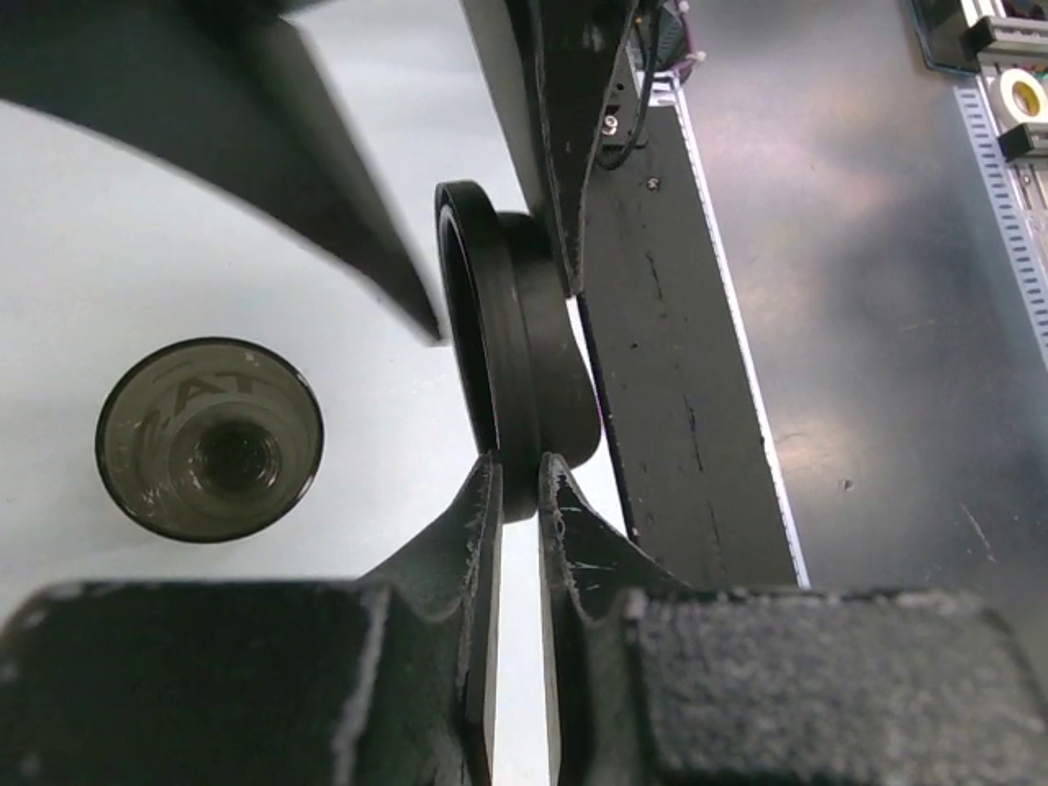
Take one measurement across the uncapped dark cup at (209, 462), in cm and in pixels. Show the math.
Physical span ~ 8.8 cm
Opposite edges: (209, 339), (209, 541)
Apparent span = 541 - 339 = 202 px
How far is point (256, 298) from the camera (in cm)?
38.1
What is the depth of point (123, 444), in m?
0.278
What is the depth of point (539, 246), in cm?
15.4
